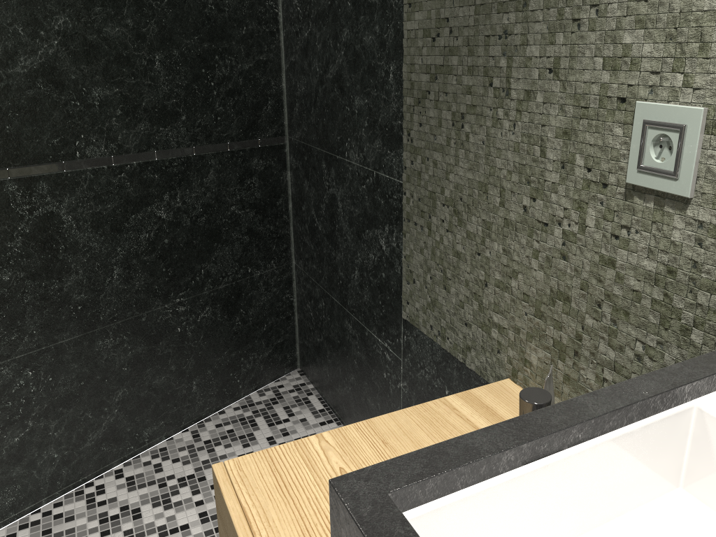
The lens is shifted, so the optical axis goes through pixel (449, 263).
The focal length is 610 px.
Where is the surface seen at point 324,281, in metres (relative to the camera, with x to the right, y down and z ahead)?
(-0.49, 0.07, 2.39)

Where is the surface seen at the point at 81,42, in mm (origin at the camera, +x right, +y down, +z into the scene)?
(-1075, -648, 1785)

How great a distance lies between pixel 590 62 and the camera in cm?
103

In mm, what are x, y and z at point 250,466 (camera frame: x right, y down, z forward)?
(-344, 350, 1055)

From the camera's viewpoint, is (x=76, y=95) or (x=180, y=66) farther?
(x=180, y=66)

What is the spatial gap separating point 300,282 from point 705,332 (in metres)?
2.03

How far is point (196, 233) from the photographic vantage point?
2.25 m

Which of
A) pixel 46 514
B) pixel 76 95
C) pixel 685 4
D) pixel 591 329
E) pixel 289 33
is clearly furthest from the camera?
pixel 289 33

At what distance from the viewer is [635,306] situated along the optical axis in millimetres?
1023

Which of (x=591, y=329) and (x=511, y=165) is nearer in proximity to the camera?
(x=591, y=329)

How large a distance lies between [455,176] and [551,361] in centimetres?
50

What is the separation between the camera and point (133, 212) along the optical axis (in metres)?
2.02

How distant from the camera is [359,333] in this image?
2147 millimetres

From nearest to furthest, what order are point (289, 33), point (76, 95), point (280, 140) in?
point (76, 95) → point (289, 33) → point (280, 140)

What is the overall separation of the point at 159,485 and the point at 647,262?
186 centimetres

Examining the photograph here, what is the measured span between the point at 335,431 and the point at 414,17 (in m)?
1.00

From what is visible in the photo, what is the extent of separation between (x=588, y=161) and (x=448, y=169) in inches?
18.7

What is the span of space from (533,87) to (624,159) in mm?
262

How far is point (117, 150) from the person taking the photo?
1.94 m

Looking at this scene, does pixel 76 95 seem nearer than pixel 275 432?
Yes

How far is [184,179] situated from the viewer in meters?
2.16

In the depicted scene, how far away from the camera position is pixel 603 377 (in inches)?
43.9

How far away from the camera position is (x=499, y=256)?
1.34 meters
